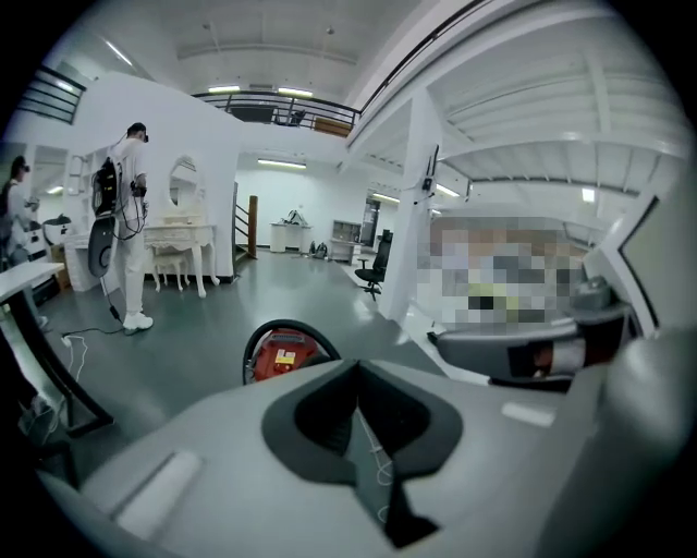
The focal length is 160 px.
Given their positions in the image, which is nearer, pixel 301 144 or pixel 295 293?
pixel 295 293

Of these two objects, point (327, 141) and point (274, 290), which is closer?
point (274, 290)

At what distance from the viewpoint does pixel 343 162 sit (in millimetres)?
3842

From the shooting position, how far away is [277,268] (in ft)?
9.193

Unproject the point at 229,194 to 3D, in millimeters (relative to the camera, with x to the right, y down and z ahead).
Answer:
(-1538, -1039, 1619)

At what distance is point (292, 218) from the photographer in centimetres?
410.7

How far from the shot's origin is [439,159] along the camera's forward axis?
1.137 metres

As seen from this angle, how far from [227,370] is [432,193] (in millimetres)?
2013

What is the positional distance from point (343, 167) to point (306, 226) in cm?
190.7

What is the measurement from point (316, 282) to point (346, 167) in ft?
11.014

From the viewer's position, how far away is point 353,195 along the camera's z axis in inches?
189.45

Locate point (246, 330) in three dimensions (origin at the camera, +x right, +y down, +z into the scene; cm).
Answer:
(-87.2, 42.8, 117.0)

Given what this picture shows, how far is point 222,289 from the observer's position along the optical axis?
170.8cm

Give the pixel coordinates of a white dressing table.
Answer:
(175, 235)

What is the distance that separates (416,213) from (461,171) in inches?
25.95

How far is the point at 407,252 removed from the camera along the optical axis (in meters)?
1.452

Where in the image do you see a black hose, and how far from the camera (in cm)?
(286, 324), 60.9 cm

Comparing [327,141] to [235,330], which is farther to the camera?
[327,141]

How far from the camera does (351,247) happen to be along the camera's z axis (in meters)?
5.121
